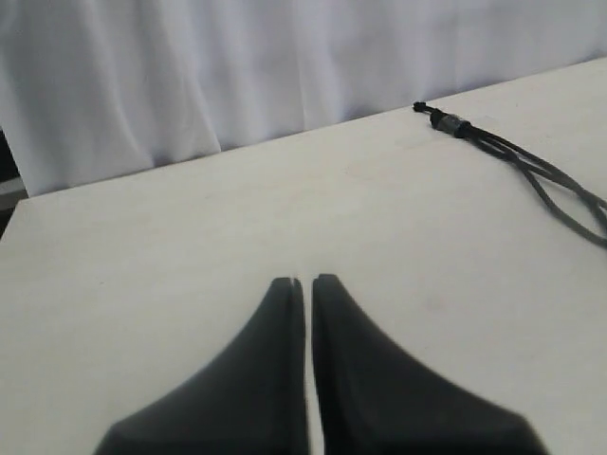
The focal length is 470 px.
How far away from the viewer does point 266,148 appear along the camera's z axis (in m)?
0.671

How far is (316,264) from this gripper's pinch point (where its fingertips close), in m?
0.314

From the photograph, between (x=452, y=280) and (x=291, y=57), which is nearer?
(x=452, y=280)

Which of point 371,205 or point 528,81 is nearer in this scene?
point 371,205

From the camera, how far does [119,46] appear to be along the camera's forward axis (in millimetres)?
572

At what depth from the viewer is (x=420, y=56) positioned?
69.6cm

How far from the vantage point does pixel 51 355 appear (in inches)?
15.16

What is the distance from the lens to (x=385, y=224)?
1.547 ft

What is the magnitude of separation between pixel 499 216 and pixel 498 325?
142 mm

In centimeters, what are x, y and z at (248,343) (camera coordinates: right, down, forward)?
(-0.9, 2.4, 8.2)

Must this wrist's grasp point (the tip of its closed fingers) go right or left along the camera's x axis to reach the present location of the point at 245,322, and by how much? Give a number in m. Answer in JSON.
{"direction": "left", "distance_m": 0.048}

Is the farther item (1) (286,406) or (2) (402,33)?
(2) (402,33)

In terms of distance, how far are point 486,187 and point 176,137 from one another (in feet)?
1.332

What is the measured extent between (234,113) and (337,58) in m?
0.165

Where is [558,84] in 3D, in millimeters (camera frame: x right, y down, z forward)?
(383, -182, 704)

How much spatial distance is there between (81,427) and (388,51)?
0.586 metres

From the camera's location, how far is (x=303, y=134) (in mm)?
695

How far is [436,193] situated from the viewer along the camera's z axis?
1.654 ft

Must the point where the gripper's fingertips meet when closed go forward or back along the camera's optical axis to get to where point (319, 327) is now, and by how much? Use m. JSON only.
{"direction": "back", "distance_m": 0.024}

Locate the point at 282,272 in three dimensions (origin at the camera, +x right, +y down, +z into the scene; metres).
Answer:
(-0.018, 0.061, 0.431)

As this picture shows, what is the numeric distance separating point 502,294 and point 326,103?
0.407 m

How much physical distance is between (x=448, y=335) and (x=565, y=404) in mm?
83

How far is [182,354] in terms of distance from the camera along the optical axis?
1.199ft

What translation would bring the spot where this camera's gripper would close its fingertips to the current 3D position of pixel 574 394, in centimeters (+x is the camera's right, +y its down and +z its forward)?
(16.6, 8.4, 17.1)

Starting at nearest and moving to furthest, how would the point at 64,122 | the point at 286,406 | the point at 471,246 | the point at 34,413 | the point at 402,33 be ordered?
the point at 286,406
the point at 34,413
the point at 471,246
the point at 64,122
the point at 402,33

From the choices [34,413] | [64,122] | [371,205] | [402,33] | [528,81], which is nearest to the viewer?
[34,413]

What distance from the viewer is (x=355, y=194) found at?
527mm
